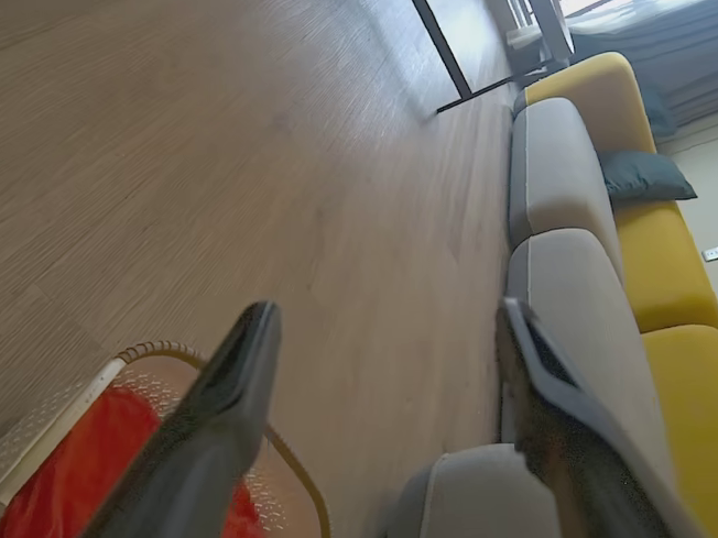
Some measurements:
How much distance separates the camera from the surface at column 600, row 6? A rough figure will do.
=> 129 in
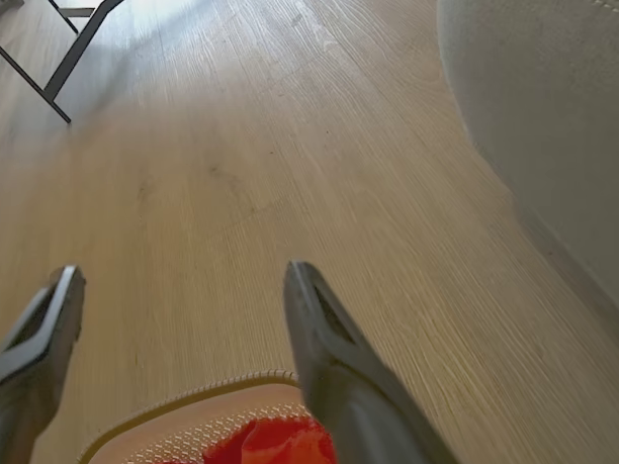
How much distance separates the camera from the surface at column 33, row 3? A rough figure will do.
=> 96 in
